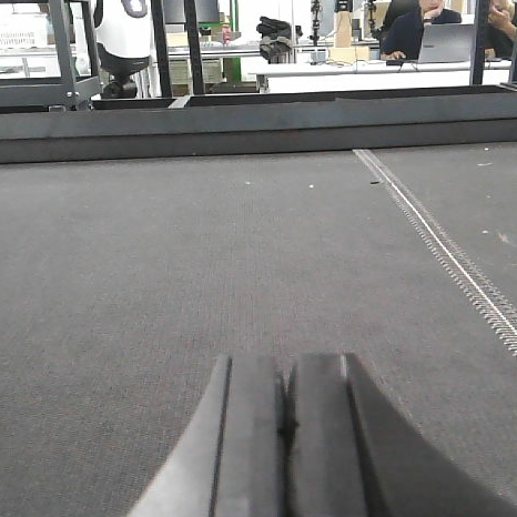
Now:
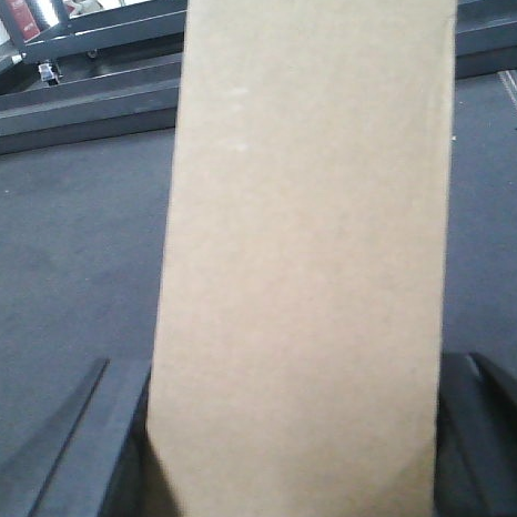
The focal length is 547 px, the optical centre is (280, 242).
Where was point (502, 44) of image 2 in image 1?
[356, 123]
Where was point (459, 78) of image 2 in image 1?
[318, 150]
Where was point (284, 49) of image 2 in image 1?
out of view
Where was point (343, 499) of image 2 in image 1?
out of view
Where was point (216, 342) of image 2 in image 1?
out of view
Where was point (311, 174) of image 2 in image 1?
out of view
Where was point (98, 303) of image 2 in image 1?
out of view
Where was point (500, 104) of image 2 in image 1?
[356, 168]
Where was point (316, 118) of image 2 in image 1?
out of view
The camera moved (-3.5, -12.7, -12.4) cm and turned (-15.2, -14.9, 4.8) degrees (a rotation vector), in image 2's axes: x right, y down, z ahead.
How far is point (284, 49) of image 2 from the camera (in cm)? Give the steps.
In image 1: out of view, so can't triangulate
Depth by eye ≈ 9.9 cm
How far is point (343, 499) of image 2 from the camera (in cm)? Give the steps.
In image 1: out of view, so can't triangulate
Depth by eye ≈ 9.2 cm
